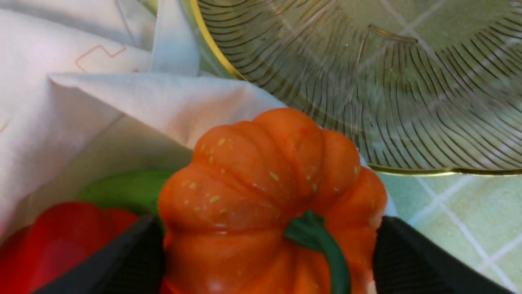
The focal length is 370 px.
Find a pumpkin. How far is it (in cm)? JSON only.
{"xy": [272, 204], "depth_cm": 10.5}
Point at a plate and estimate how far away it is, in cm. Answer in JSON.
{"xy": [397, 68], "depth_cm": 20.9}
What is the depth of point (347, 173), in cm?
11.9
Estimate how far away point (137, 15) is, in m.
0.209
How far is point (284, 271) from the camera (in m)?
0.103
